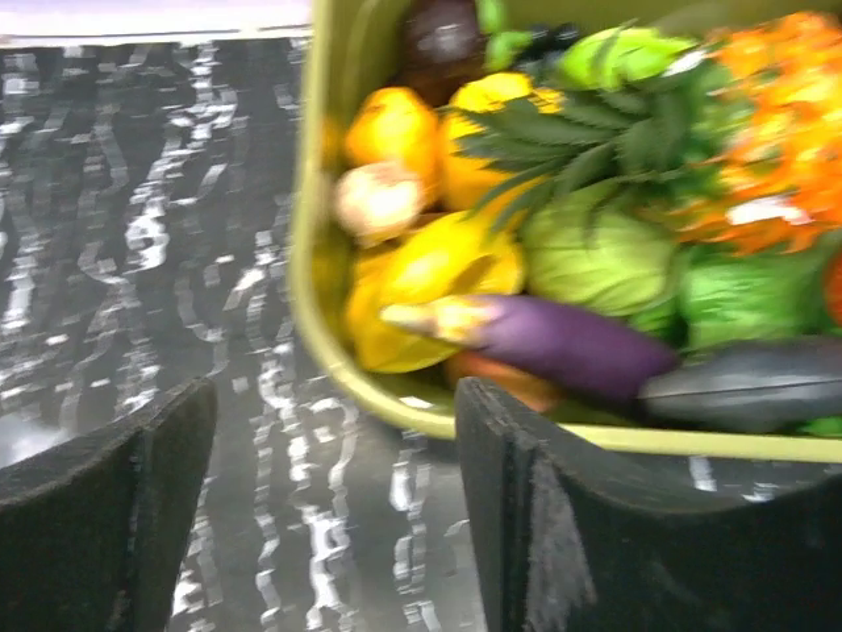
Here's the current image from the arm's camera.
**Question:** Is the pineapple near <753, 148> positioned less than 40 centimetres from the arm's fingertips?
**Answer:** yes

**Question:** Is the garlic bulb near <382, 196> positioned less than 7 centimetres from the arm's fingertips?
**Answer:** no

